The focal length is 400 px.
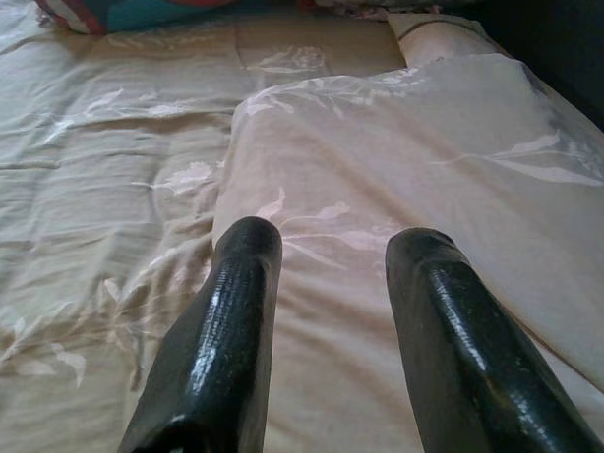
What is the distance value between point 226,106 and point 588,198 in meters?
0.491

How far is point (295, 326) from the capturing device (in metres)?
0.267

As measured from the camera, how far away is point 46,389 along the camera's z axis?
0.342 metres

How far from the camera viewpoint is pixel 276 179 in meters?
0.376

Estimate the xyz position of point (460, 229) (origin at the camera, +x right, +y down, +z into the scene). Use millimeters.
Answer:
(126, 2, 309)

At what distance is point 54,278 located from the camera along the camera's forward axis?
1.352 feet

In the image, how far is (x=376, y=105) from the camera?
1.429ft

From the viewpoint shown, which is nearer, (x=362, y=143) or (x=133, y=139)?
(x=362, y=143)

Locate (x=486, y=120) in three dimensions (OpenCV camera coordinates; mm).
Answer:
(188, -108, 394)

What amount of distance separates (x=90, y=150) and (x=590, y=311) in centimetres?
59.2

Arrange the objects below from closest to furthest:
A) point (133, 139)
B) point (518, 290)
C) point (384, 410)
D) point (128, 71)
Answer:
point (384, 410), point (518, 290), point (133, 139), point (128, 71)

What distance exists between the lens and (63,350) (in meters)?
0.363

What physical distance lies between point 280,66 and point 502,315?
0.702 m

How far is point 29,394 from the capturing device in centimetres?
33.9

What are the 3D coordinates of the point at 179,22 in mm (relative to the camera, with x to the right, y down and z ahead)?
(-243, -407, 775)

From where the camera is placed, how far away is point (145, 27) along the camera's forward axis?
2.470 feet

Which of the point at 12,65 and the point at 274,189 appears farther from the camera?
the point at 12,65

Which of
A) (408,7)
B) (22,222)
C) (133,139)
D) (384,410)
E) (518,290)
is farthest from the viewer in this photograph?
(408,7)

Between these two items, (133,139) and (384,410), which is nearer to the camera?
(384,410)

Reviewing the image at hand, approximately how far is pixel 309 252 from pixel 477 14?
2.550 ft

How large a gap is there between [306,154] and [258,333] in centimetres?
34.2

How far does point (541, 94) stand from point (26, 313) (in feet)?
1.894

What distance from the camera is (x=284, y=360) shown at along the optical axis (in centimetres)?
25.3
